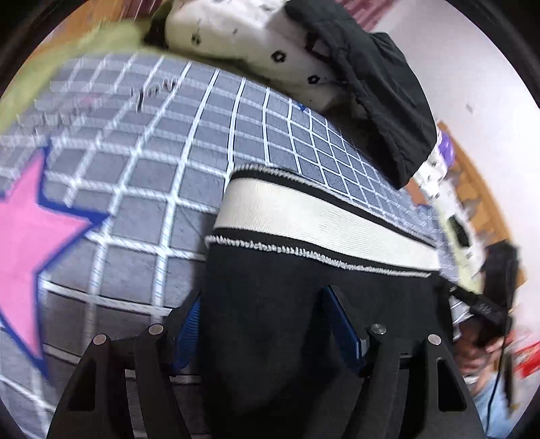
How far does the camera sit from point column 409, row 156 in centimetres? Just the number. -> 35.6
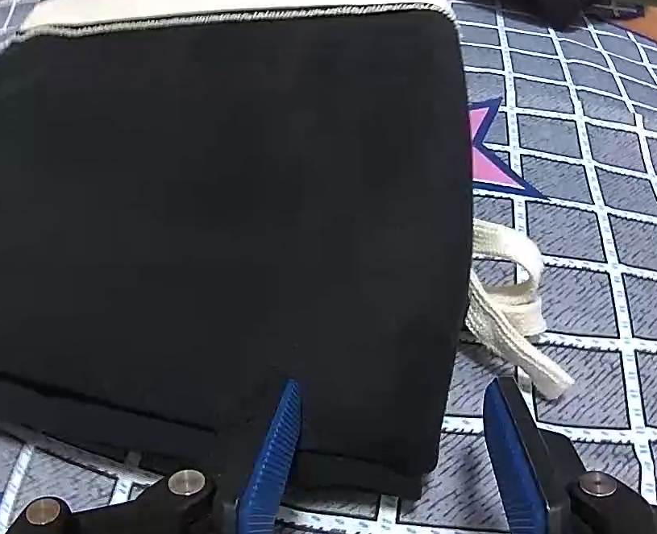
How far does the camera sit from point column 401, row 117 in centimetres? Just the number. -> 17.0
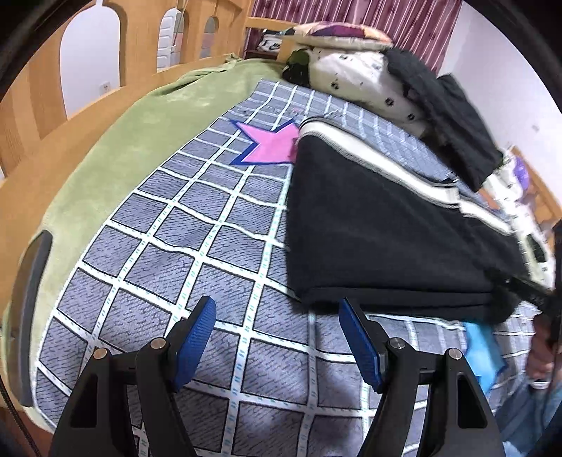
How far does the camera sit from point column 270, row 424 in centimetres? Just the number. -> 8.6
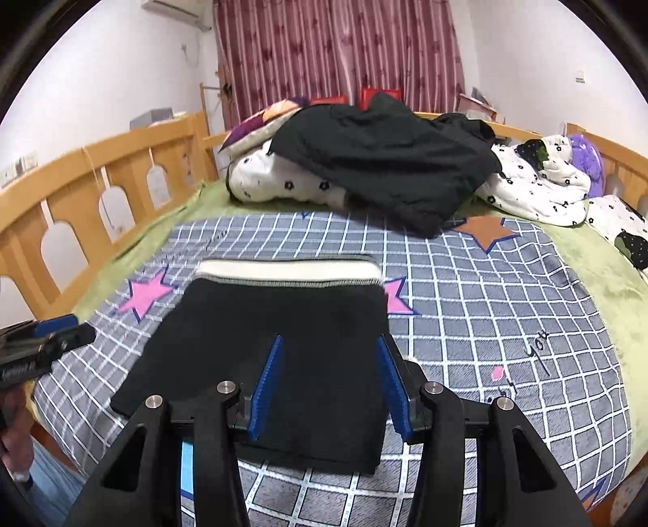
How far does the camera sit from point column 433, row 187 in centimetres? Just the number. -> 46.2
